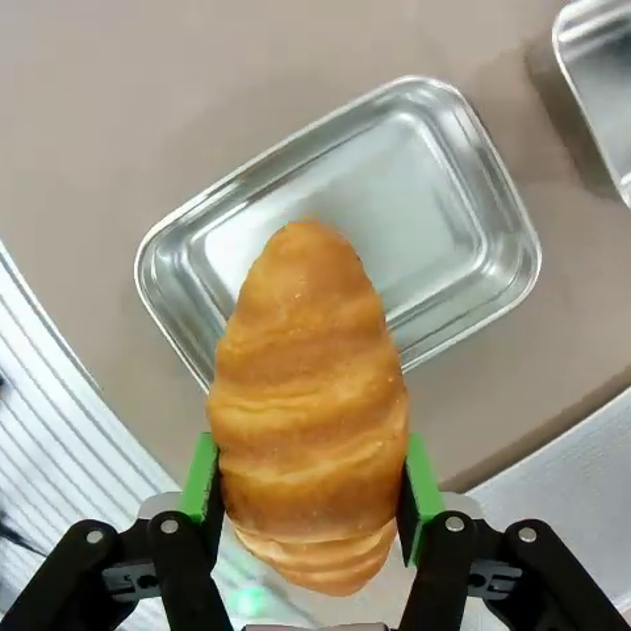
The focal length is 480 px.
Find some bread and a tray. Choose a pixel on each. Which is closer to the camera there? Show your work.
Bread: pixel (306, 406), depth ≈ 11.2 cm
Tray: pixel (401, 170), depth ≈ 25.5 cm
Comparison: 11.2 < 25.5
Closer: bread
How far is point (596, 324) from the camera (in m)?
0.289
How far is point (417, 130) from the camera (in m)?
0.245
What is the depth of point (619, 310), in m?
0.286
